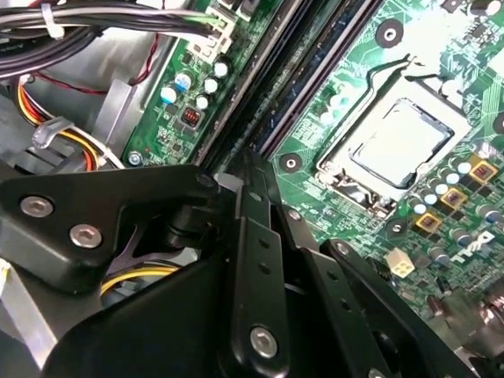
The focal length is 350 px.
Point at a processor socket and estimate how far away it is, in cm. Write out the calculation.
Location: (402, 127)
Opposite edges: (358, 203), (435, 76)
Apparent size = √((435 - 358)² + (203 - 76)²) = 149 px
True size ≈ 7.3 cm
Distance = focal length × true size / apparent size = 350 × 7.3 / 149 = 17.1 cm
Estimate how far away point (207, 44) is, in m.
0.14
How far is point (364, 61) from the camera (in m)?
0.16
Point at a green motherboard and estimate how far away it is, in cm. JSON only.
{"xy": [392, 160], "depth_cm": 17.7}
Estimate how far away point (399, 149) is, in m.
0.17
